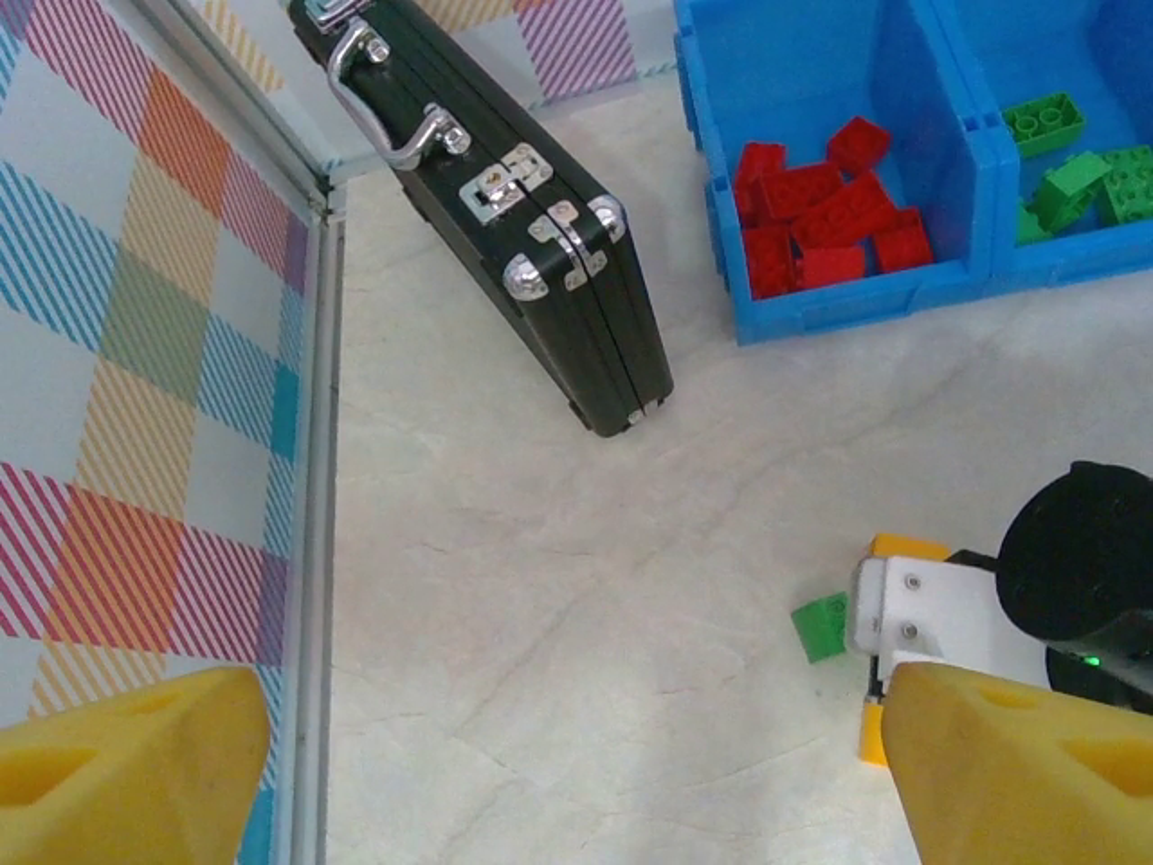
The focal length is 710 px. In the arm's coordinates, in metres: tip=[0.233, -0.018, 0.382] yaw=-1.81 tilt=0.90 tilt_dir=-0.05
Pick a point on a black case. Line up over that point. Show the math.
Black case: at (523, 235)
Where the gripper would land: (716, 740)
Offset right in the picture ≈ -0.056 m
Offset up in the picture ≈ 0.209 m
Picture right, in the arm's axes = (cos(yaw), sin(yaw)) = (cos(-1.81), sin(-1.81)) = (-0.237, -0.972)
Picture up, in the arm's axes = (-sin(yaw), cos(yaw)) = (0.972, -0.237)
Move = offset right · picture right + offset up · picture up = -0.056 · (-0.237, -0.972) + 0.209 · (0.972, -0.237) = (0.216, 0.005) m
Goal = tip + move = (0.233, -0.018) + (0.216, 0.005) = (0.449, -0.013) m
Length of the move = √(0.216² + 0.005²) = 0.216 m
Lined up already (within 0.02 m)? 0.216 ≥ 0.02, so no
